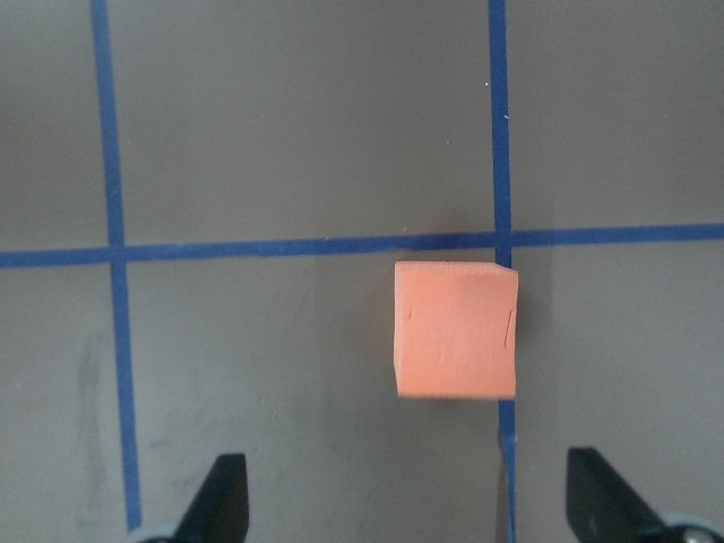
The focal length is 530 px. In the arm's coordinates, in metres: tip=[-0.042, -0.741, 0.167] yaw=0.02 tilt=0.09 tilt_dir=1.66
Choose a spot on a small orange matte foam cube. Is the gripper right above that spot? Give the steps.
Small orange matte foam cube: pixel (454, 306)
Spot straight below the gripper: (388, 364)
Gap right in the image ≈ 0.032 m
Gap up in the image ≈ 0.039 m
Image right, in the arm's axes = (cos(yaw), sin(yaw)) = (cos(0.02), sin(0.02)) = (1.000, 0.020)
Image up, in the arm's axes = (-sin(yaw), cos(yaw)) = (-0.020, 1.000)
Move = gap right × image right + gap up × image up = 0.032 × (1.000, 0.020) + 0.039 × (-0.020, 1.000) = (0.031, 0.040) m
Goal = tip + move = (-0.042, -0.741) + (0.031, 0.040) = (-0.011, -0.701) m
Distance to move = √(0.031² + 0.040²) = 0.051 m
Lined up (within 0.02 m)? 0.051 ≥ 0.02, so no
